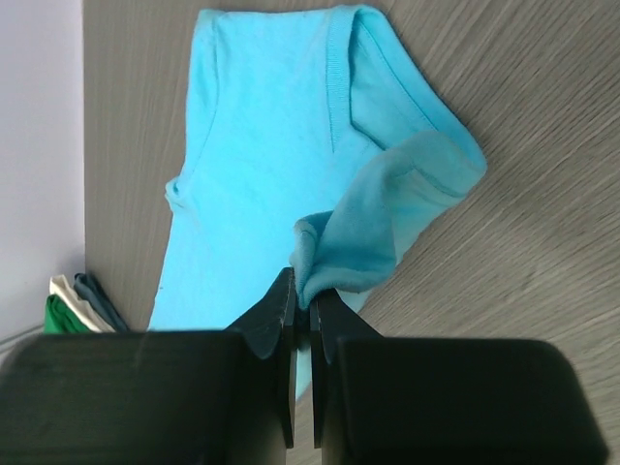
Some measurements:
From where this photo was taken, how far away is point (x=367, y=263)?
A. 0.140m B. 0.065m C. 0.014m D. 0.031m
A
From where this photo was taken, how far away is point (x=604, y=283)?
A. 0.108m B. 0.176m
B
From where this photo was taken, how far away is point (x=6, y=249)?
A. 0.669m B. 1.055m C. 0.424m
A
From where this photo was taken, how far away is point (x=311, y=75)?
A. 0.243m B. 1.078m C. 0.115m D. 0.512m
A
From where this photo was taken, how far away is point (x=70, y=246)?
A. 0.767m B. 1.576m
A
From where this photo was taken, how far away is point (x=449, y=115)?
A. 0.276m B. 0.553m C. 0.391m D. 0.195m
D
